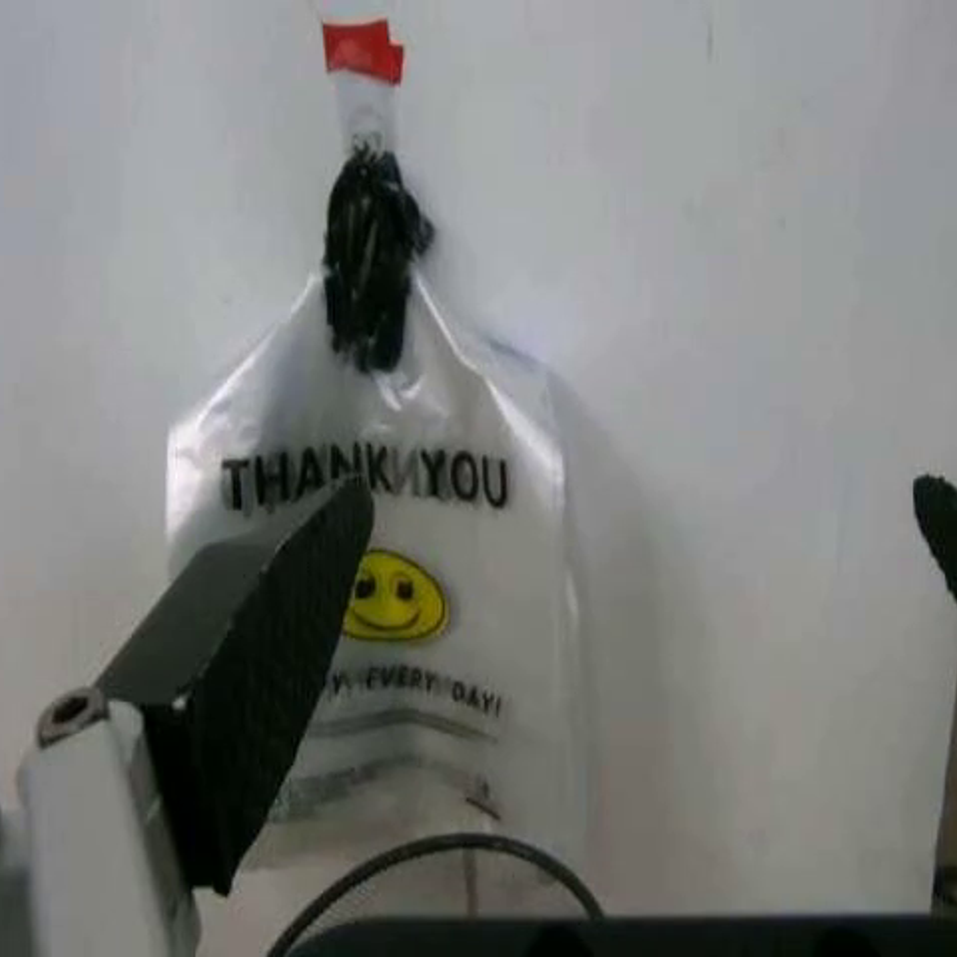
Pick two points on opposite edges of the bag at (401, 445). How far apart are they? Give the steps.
Physical size: about 28.4 cm
Edge pixels: (168, 465), (555, 433)
Size in the image = sqrt((555 - 168)^2 + (465 - 433)^2) = 388 px
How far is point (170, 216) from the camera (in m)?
0.508
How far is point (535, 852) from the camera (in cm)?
46.9
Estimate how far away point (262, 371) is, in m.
0.481
